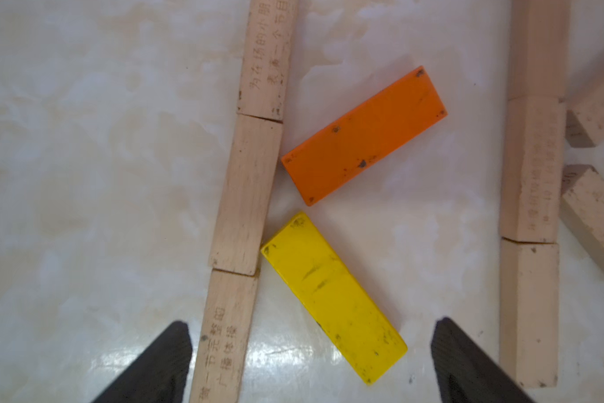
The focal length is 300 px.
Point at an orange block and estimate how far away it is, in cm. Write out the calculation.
Pixel: (405, 107)
Endpoints: (294, 182), (434, 89)
Apparent size = √((434 - 294)² + (182 - 89)²) = 168 px
Physical size ≈ 8.8 cm
Distance from the camera = focal length × physical size / apparent size = 300 × 8.8 / 168 = 15.7 cm
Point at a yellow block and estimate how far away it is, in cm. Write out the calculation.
Pixel: (299, 253)
Endpoints: (280, 229), (389, 367)
Apparent size = √((389 - 280)² + (367 - 229)²) = 176 px
Physical size ≈ 9.1 cm
Distance from the camera = focal length × physical size / apparent size = 300 × 9.1 / 176 = 15.5 cm
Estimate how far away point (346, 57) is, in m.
0.171
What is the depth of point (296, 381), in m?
0.172
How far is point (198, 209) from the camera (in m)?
0.166
